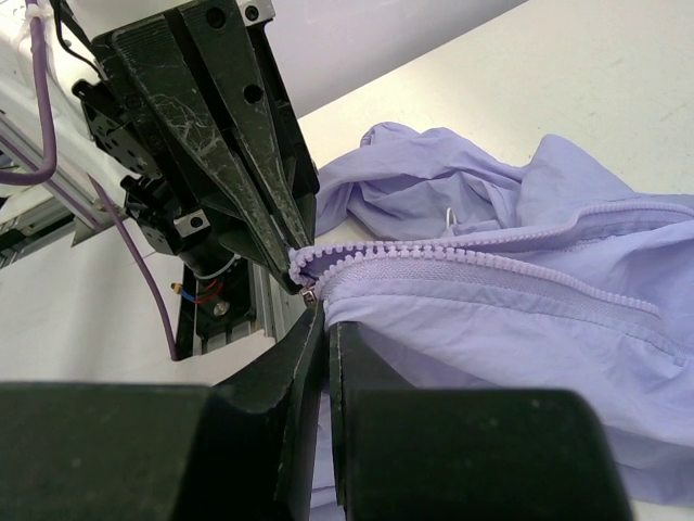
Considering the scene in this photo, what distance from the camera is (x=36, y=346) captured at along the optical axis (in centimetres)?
58.6

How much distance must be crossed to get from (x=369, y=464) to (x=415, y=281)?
115 millimetres

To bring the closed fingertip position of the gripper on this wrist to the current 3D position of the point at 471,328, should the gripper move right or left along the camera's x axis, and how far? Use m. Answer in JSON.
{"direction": "right", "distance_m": 0.050}

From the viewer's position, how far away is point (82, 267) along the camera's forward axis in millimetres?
682

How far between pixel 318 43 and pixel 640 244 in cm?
60.2

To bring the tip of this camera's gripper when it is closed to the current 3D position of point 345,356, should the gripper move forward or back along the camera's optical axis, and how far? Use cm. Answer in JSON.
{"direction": "back", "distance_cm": 5.3}

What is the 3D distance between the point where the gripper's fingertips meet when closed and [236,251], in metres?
0.08

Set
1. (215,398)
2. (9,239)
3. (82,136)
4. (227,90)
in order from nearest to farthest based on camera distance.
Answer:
(215,398)
(227,90)
(82,136)
(9,239)

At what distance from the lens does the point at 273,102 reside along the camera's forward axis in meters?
0.19

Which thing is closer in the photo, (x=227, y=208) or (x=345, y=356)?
(x=345, y=356)

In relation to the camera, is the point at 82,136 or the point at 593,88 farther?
the point at 593,88

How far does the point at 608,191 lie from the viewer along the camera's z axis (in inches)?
11.68

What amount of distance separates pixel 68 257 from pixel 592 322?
80.8cm

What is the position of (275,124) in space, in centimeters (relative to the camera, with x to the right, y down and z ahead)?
(-3.3, -6.7, 19.8)

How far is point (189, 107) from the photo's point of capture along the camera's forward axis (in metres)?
0.17

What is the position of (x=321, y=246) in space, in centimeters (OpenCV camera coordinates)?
(-0.9, -0.7, 15.3)

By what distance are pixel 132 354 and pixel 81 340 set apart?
11.7 centimetres

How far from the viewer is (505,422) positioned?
3.3 cm

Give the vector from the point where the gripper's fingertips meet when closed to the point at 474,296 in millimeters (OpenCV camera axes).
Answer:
(52, -6, 2)

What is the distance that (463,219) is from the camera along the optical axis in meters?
0.39

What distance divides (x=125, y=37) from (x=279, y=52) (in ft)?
1.85

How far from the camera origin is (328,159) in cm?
59.2

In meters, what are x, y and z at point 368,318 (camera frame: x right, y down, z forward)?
(0.007, 0.016, 0.135)

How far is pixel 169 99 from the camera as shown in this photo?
0.17 m

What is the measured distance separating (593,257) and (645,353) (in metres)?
0.05

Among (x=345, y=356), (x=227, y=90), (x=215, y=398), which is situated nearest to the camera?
(x=215, y=398)

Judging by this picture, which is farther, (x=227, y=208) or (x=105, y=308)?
(x=105, y=308)
